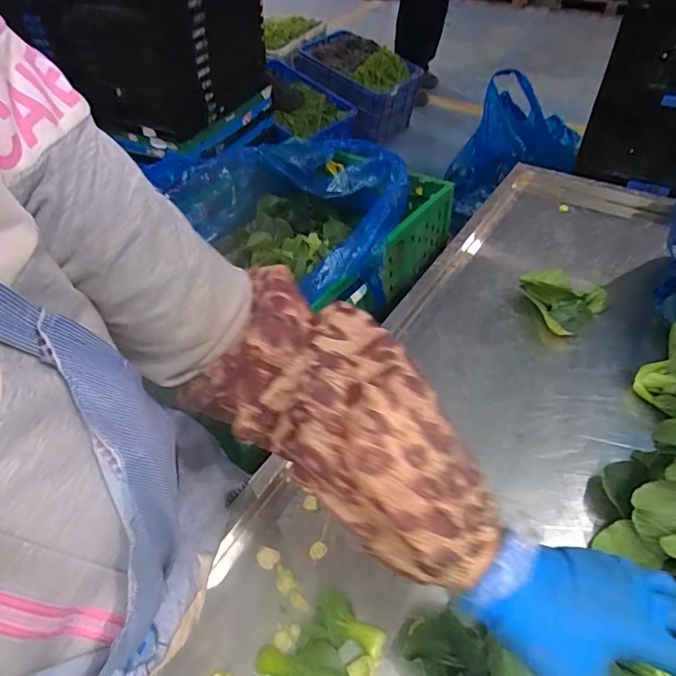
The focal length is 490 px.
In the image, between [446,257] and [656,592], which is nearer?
[656,592]

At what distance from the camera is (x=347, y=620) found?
1.279 feet

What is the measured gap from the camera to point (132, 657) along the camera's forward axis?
0.309 m

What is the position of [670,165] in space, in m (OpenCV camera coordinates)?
(0.868, -0.448, 1.288)

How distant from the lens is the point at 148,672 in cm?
31.4

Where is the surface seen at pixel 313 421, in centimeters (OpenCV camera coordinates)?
(-1.5, 5.2, 30.3)

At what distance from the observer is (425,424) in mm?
298

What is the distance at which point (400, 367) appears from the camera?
313 millimetres

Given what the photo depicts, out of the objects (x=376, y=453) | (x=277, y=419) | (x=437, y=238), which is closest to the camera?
(x=376, y=453)

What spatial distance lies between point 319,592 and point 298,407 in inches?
7.78

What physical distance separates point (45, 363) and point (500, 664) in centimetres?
34.3

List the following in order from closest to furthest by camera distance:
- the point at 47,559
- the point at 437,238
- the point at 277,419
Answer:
the point at 47,559 → the point at 277,419 → the point at 437,238

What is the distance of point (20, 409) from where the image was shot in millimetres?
177

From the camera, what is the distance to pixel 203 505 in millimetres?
391

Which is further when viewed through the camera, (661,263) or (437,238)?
(437,238)

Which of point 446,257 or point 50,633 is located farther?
point 446,257

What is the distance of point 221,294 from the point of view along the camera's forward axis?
285 mm

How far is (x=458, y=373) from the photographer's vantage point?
1.836 feet

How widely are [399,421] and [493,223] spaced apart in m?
0.574

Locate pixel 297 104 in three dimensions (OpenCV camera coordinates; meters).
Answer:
(-0.206, -1.185, 2.500)

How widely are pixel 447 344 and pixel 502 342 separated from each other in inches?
2.69

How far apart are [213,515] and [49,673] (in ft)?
0.626

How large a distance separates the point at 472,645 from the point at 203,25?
179.5 centimetres
